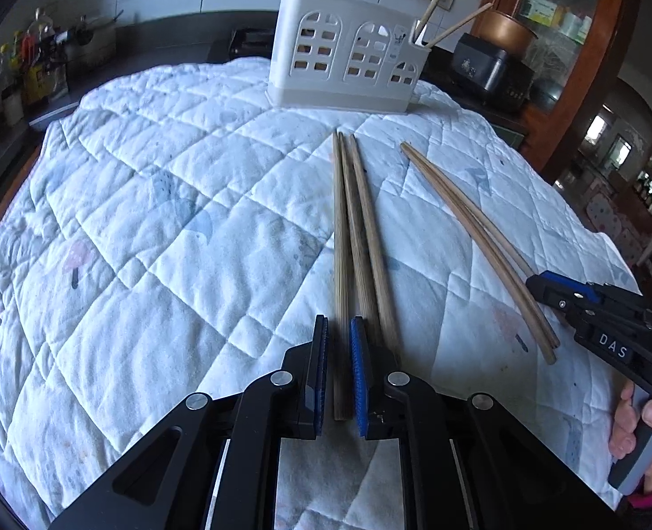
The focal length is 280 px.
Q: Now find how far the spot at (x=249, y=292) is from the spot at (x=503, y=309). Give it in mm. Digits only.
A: 159
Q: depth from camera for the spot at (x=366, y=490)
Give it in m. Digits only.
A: 0.084
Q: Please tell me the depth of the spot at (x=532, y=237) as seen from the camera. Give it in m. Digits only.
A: 0.220
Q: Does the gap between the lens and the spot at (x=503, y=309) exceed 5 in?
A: yep
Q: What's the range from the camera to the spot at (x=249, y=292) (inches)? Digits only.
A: 5.2
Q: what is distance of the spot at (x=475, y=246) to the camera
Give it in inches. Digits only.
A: 7.4
